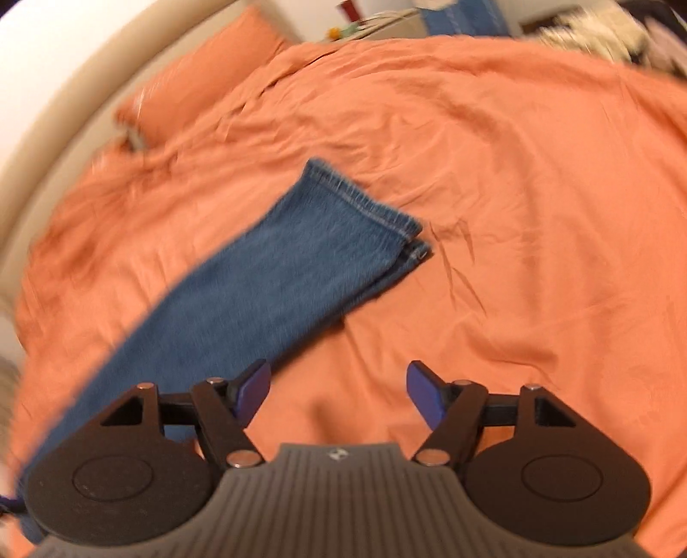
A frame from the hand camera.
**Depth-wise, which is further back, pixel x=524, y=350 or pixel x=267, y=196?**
Pixel x=267, y=196

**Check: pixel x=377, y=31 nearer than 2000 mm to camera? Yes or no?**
Yes

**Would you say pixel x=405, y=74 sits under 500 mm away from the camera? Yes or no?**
Yes

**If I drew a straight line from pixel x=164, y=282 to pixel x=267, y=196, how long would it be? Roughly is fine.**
180 mm

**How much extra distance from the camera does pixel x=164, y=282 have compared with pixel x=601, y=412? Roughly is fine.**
270 mm

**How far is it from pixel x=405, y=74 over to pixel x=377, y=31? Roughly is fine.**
990 mm

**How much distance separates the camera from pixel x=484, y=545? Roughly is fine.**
32 mm

